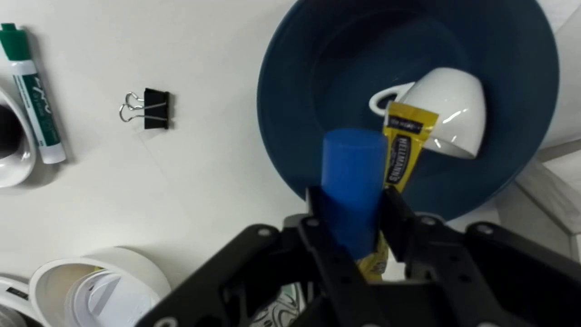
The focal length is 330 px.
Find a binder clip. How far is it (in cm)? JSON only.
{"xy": [156, 108], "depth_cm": 28.3}
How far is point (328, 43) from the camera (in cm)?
24.5
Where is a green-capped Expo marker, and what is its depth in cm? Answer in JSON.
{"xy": [38, 102], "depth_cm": 28.8}
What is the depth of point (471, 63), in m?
0.232
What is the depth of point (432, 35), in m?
0.237
